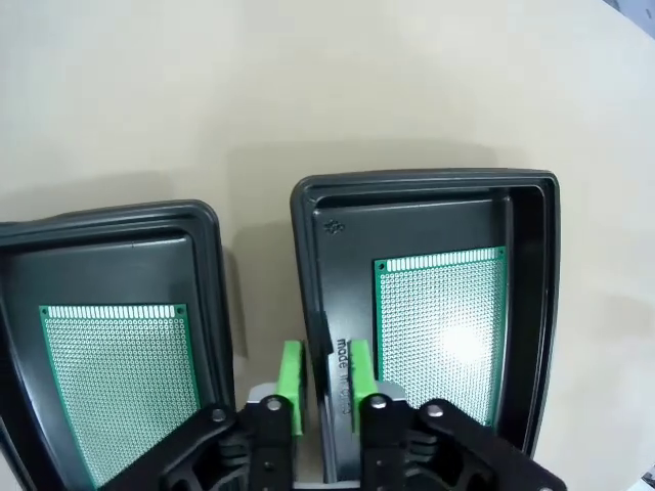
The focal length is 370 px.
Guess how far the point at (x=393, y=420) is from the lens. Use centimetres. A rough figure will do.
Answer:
Approximately 10cm.
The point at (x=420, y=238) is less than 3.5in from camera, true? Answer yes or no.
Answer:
no
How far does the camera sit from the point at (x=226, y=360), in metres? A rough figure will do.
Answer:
0.14m.
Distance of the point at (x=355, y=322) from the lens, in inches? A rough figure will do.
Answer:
Somewhere near 7in.
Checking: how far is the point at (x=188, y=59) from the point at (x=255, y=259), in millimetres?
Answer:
My estimate is 98mm.
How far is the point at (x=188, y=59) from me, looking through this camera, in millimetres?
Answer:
Around 144mm.
